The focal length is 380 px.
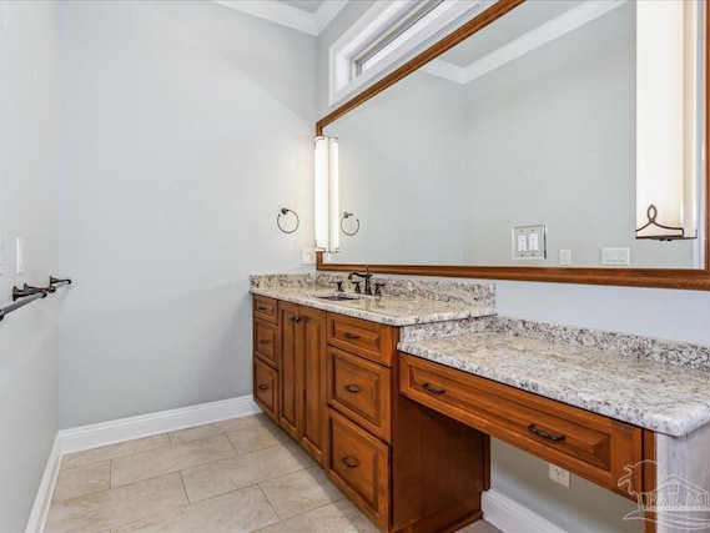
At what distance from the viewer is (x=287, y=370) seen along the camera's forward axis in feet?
7.53

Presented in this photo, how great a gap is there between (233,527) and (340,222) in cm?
199

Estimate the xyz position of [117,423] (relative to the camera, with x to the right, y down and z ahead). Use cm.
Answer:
(-152, 100, 238)

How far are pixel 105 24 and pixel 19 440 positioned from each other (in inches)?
94.5

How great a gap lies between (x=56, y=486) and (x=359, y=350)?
175cm

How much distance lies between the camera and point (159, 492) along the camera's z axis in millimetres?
1870

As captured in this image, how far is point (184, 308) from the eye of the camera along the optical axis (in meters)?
2.61

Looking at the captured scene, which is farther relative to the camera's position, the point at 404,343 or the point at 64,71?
the point at 64,71

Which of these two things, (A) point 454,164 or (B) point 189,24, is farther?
(B) point 189,24

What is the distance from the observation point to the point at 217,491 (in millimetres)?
1881

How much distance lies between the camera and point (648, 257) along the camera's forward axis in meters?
1.23

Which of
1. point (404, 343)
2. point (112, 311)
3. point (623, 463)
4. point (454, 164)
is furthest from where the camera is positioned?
point (112, 311)

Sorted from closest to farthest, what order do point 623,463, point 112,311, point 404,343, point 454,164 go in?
point 623,463, point 404,343, point 454,164, point 112,311

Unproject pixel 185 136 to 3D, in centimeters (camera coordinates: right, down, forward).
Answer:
(-118, -90, 260)

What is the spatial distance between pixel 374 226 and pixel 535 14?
1.43 m

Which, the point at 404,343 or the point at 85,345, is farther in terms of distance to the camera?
the point at 85,345

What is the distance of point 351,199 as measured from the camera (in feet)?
9.33

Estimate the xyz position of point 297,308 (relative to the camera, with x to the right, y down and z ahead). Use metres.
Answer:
(-0.33, 0.24, 2.16)

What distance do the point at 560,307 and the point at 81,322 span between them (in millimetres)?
2579

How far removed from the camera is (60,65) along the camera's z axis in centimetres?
220

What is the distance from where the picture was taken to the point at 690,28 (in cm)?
108

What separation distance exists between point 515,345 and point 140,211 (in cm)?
233

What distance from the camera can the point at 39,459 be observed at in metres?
1.63
